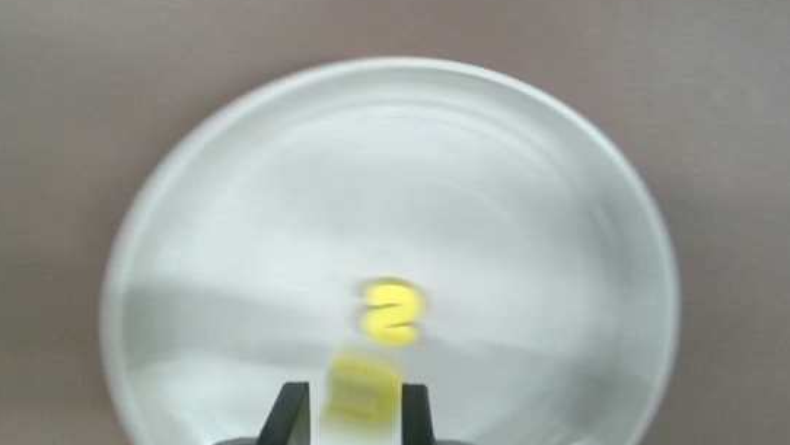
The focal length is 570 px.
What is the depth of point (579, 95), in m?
0.205
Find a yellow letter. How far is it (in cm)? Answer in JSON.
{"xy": [360, 387], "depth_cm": 19.1}
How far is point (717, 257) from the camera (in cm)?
22.5
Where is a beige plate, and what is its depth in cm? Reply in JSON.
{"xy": [216, 153], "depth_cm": 18.1}
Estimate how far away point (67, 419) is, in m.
0.225
